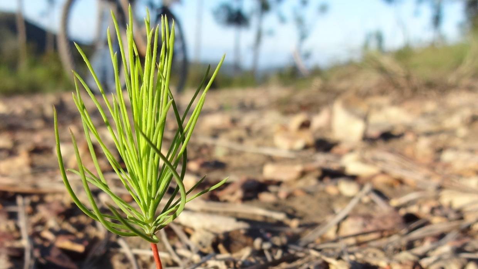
I want to know how far the dry stick located at 234,208 is from the camera.
A: 9.9 centimeters B: 16.1 centimeters
Answer: B
